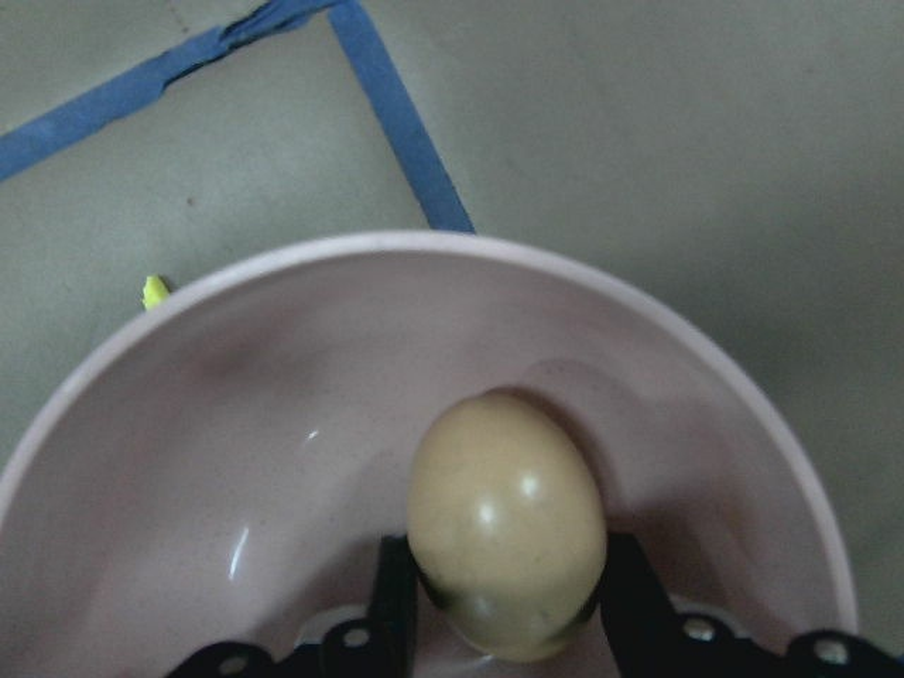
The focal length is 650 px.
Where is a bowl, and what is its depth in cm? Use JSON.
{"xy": [202, 490], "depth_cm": 15.6}
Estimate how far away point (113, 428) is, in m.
0.121
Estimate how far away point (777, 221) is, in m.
0.172
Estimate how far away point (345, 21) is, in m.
0.167
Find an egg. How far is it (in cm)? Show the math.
Position in the image: (506, 523)
Opposite edges: (455, 404), (558, 648)
Size in pixels = sqrt((558 - 455)**2 + (648 - 404)**2) = 265 px
Real size ~ 5.8 cm
Depth = focal length * real size / size in pixels = 650 * 5.8 / 265 = 14.2 cm
